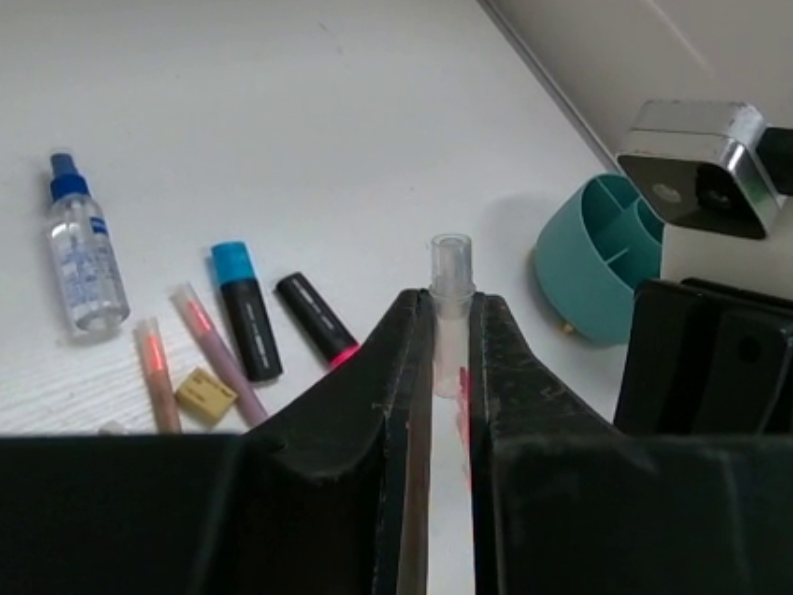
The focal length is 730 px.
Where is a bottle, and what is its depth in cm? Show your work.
Pixel: (83, 255)
Endpoints: (53, 250), (107, 235)
Apparent size = √((107 - 53)² + (250 - 235)²) = 56 px
Physical size ≈ 3.3 cm
Distance from the camera = focal length · physical size / apparent size = 730 · 3.3 / 56 = 43.0 cm
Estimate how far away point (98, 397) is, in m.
0.44
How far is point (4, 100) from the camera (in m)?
0.51
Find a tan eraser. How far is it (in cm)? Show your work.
Pixel: (204, 395)
Endpoints: (185, 381), (224, 414)
Apparent size = √((224 - 185)² + (414 - 381)²) = 51 px
Physical size ≈ 3.2 cm
Distance from the camera = focal length · physical size / apparent size = 730 · 3.2 / 51 = 45.8 cm
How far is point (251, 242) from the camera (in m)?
0.56
